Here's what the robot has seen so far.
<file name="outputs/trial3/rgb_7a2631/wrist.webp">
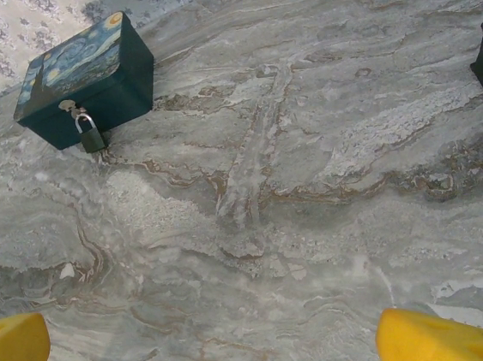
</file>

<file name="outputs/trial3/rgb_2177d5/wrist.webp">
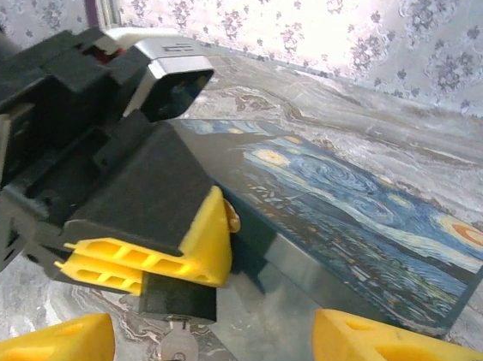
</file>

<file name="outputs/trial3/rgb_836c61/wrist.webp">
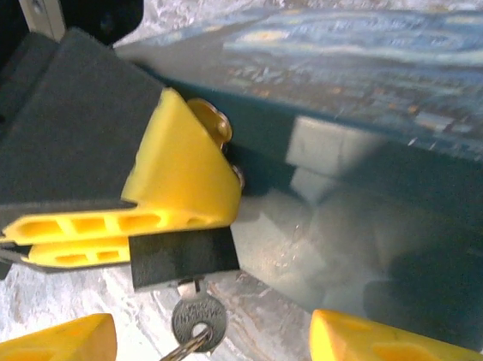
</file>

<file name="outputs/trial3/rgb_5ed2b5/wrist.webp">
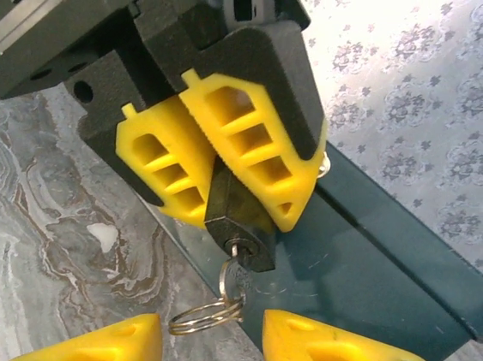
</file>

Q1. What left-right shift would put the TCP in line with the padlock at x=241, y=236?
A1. 0.008 metres to the right, more or less.

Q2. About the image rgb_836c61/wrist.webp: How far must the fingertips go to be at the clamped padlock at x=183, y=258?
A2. 0.021 metres, roughly.

